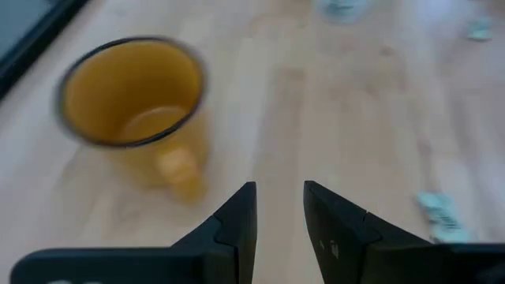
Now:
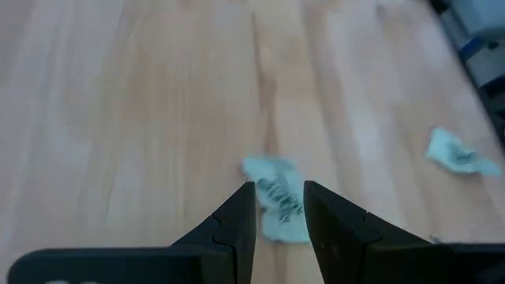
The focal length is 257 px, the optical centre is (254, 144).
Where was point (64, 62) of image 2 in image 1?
[319, 133]
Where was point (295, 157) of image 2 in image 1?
[449, 194]
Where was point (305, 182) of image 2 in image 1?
on the gripper
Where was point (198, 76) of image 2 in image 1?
[384, 141]
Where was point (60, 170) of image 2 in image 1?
[329, 186]
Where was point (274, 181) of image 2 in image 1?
[438, 206]
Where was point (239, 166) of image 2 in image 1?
[414, 195]
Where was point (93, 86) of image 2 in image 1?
[334, 145]
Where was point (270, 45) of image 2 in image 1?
[425, 120]
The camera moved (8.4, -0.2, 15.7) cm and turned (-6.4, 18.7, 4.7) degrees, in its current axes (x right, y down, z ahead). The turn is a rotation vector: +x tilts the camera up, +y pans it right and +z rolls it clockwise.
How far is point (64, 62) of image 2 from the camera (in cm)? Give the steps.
In image 1: (319, 133)
Lens distortion: small
Without the rotation = (319, 133) rotated by (6.4, -18.7, -4.7) degrees = (232, 103)
Shift in x = 232 - 64 = 168 px
Pixels from centre = 232 - 254 = -22 px
Depth = (focal length · move right - pixels from centre · move ahead) / shift = (257 · 8.4 - (-22) · 15.7) / 168 = (2158.8 - (-345.4)) / 168 = 2504.2 / 168 = 14.9 cm
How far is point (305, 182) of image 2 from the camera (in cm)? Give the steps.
In image 1: it moves with the camera, so can't triangulate
Depth by eye ≈ 10.8 cm
